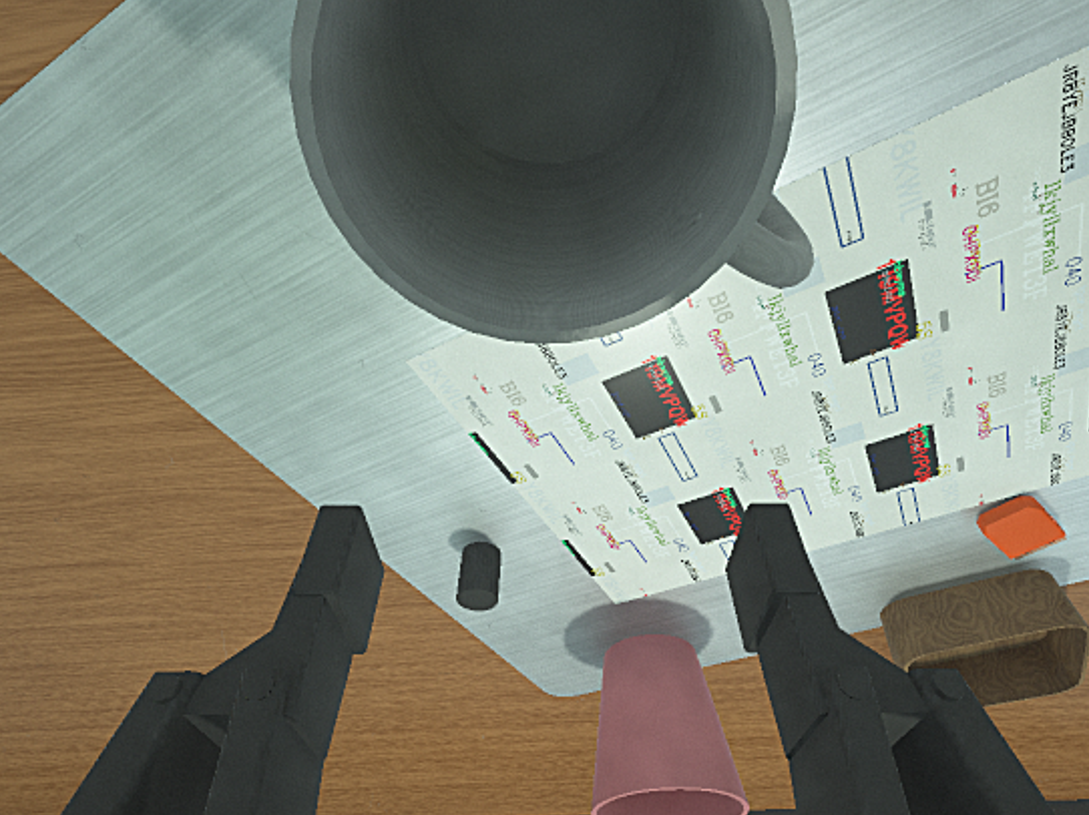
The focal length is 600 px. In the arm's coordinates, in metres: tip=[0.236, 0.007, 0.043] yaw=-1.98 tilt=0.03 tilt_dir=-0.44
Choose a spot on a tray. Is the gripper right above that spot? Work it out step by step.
Tray: at (989, 621)
Where the gripper would land: (553, 273)
Error right in the picture ≈ 0.241 m
Error up in the picture ≈ -0.205 m
Picture right, in the arm's axes = (cos(yaw), sin(yaw)) = (cos(-1.98), sin(-1.98)) = (-0.398, -0.917)
Picture up, in the arm's axes = (-sin(yaw), cos(yaw)) = (0.917, -0.398)
Move = error right * picture right + error up * picture up = 0.241 * (-0.398, -0.917) + (-0.205) * (0.917, -0.398) = (-0.284, -0.139) m
New position = tip + move = (0.236, 0.007) + (-0.284, -0.139) = (-0.048, -0.132) m
Length of the move = sqrt((-0.284)^2 + (-0.139)^2) = 0.316 m
Lined up (within 0.02 m)? 0.316 >= 0.02, so no
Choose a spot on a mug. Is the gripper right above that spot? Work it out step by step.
Mug: at (549, 117)
Where the gripper would land: (553, 273)
Error right in the picture ≈ -0.001 m
Error up in the picture ≈ 0.054 m
Picture right, in the arm's axes = (cos(yaw), sin(yaw)) = (cos(-1.98), sin(-1.98)) = (-0.398, -0.917)
Picture up, in the arm's axes = (-sin(yaw), cos(yaw)) = (0.917, -0.398)
Move = error right * picture right + error up * picture up = -0.001 * (-0.398, -0.917) + 0.054 * (0.917, -0.398) = (0.050, -0.021) m
New position = tip + move = (0.236, 0.007) + (0.050, -0.021) = (0.286, -0.014) m
Length of the move = sqrt(0.050^2 + (-0.021)^2) = 0.054 m
Lined up (within 0.02 m)? 0.054 >= 0.02, so no
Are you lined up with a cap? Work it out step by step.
Cap: at (479, 577)
Where the gripper would land: (553, 273)
Error right in the picture ≈ -0.039 m
Error up in the picture ≈ -0.162 m
Picture right, in the arm's axes = (cos(yaw), sin(yaw)) = (cos(-1.98), sin(-1.98)) = (-0.398, -0.917)
Picture up, in the arm's axes = (-sin(yaw), cos(yaw)) = (0.917, -0.398)
Move = error right * picture right + error up * picture up = -0.039 * (-0.398, -0.917) + (-0.162) * (0.917, -0.398) = (-0.133, 0.100) m
New position = tip + move = (0.236, 0.007) + (-0.133, 0.100) = (0.103, 0.107) m
Length of the move = sqrt((-0.133)^2 + 0.100^2) = 0.166 m
Lined up (within 0.02 m)? 0.166 >= 0.02, so no
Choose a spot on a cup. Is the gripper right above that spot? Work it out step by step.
Cup: at (662, 743)
Where the gripper would land: (553, 273)
Error right in the picture ≈ 0.059 m
Error up in the picture ≈ -0.254 m
Picture right, in the arm's axes = (cos(yaw), sin(yaw)) = (cos(-1.98), sin(-1.98)) = (-0.398, -0.917)
Picture up, in the arm's axes = (-sin(yaw), cos(yaw)) = (0.917, -0.398)
Move = error right * picture right + error up * picture up = 0.059 * (-0.398, -0.917) + (-0.254) * (0.917, -0.398) = (-0.256, 0.047) m
New position = tip + move = (0.236, 0.007) + (-0.256, 0.047) = (-0.020, 0.054) m
Length of the move = sqrt((-0.256)^2 + 0.047^2) = 0.260 m
Lined up (within 0.02 m)? 0.260 >= 0.02, so no
